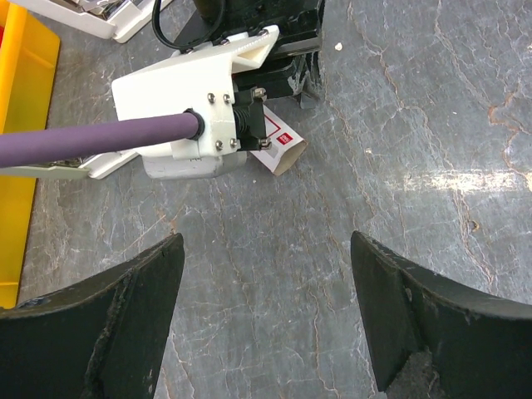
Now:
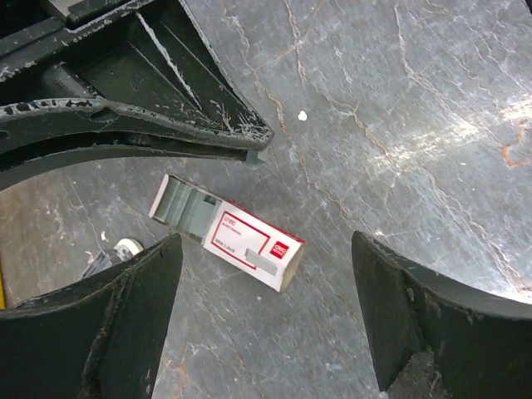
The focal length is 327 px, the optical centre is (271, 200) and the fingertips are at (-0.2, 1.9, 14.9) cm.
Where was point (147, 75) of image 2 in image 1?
out of view
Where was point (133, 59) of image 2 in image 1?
out of view
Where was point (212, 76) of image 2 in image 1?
out of view
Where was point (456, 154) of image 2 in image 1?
[452, 104]
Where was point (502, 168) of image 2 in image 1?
[484, 123]
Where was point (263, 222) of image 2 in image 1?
[279, 118]
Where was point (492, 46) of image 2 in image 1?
[510, 26]
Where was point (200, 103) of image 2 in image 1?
out of view
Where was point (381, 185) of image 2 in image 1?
[383, 115]
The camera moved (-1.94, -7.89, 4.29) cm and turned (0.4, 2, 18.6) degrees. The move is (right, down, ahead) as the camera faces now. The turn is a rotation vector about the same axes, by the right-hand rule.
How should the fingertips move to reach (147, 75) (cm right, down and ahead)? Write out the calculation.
Same point in image 1: out of view, so can't triangulate
Depth by eye: about 13.5 cm
Right of the camera = (x - centre x) * depth / focal length = (147 - 271) * 13.5 / 327 = -5.1 cm
Down from the camera = (y - centre y) * depth / focal length = (75 - 200) * 13.5 / 327 = -5.2 cm
Offset = (right, down, depth) - fingertips = (-5.1, -5.2, 13.5) - (-0.2, 1.9, 14.9) = (-4.9, -7.1, -1.4) cm
Between the fingers? no
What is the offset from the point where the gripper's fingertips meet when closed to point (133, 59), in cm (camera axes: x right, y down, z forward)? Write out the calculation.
Same point in image 1: out of view, so can't triangulate
Depth by eye: about 13.4 cm
Right of the camera = (x - centre x) * depth / focal length = (133 - 271) * 13.4 / 327 = -5.7 cm
Down from the camera = (y - centre y) * depth / focal length = (59 - 200) * 13.4 / 327 = -5.8 cm
Offset = (right, down, depth) - fingertips = (-5.7, -5.8, 13.4) - (-0.2, 1.9, 14.9) = (-5.5, -7.7, -1.5) cm
Between the fingers? no
